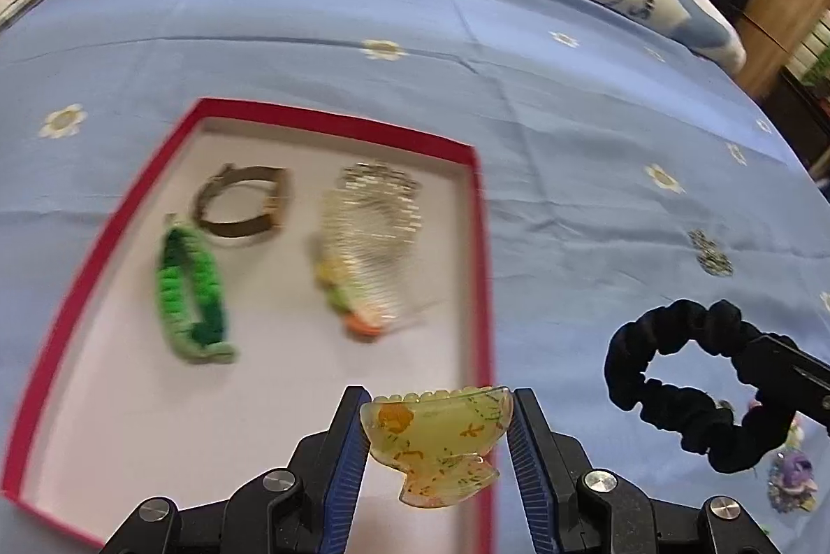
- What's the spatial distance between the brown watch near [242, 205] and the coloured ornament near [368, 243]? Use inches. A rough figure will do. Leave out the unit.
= 3
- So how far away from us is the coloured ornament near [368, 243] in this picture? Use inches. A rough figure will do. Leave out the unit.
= 10
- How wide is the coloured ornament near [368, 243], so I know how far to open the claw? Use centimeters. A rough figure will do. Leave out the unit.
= 6
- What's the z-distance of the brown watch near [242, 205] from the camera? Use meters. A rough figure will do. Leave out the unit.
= 0.25
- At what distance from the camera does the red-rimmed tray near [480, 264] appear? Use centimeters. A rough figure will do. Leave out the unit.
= 24
